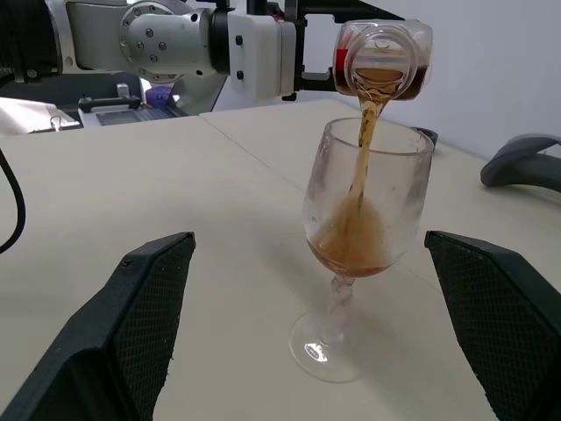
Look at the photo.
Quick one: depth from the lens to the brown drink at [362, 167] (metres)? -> 0.175 m.
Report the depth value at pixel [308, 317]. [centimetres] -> 30.2 cm.
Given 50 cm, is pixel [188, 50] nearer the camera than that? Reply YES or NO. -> YES.
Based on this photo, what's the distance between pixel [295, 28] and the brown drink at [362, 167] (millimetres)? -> 108 mm.
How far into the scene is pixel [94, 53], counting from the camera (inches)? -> 10.0 in.
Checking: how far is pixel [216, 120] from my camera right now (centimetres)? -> 74.0 cm.
